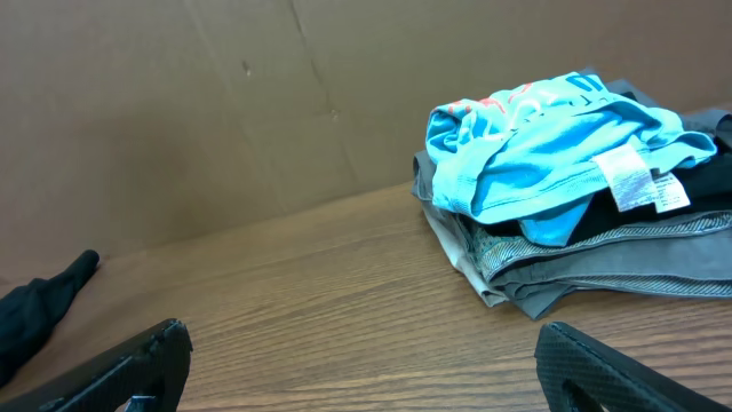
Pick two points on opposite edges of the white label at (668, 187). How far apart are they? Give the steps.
Actual size ≈ 2.6 cm
Opposite edges: (665, 174), (674, 208)
Size in the image = √((674 − 665)² + (208 − 174)²) = 35 px
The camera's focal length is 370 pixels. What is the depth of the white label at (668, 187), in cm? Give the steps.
Depth = focal length × actual size / size in the image = 370 × 2.6 / 35 = 27.5 cm
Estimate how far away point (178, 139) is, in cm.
62.1
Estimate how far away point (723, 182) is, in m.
0.289
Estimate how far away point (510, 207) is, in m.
0.285
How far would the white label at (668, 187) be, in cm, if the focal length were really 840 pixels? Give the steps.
Depth = focal length × actual size / size in the image = 840 × 2.6 / 35 = 62.4 cm
